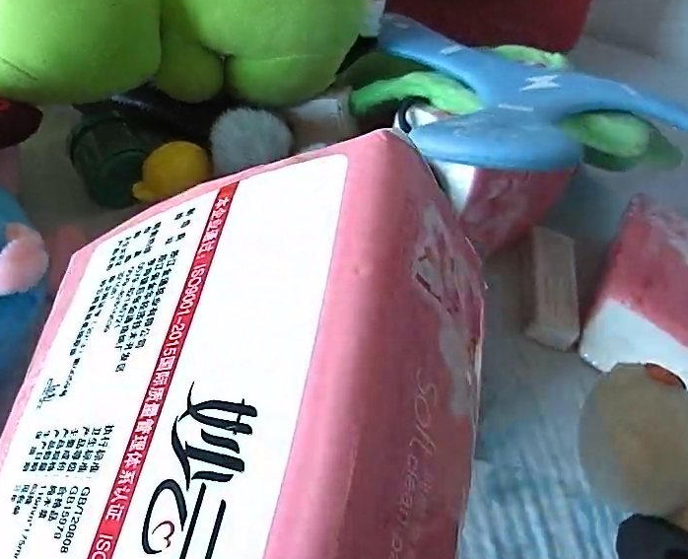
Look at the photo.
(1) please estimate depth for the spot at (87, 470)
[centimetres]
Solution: 7.6
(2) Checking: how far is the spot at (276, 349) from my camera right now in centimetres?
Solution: 7.7
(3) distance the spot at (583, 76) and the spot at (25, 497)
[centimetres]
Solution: 29.5
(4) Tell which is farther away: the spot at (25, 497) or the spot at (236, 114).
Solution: spot at (236, 114)
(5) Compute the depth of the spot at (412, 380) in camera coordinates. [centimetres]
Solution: 7.9
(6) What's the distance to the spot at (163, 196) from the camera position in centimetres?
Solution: 27.4
